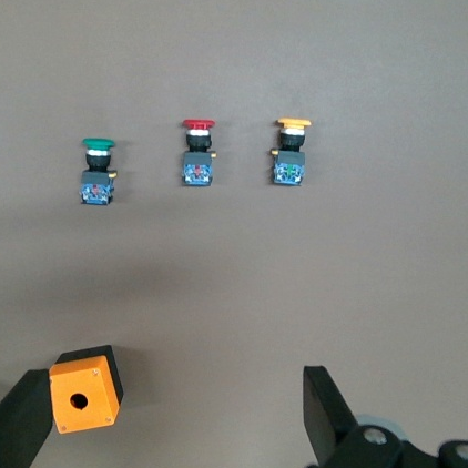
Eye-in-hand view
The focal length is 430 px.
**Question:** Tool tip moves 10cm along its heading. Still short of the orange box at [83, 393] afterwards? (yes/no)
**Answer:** Yes

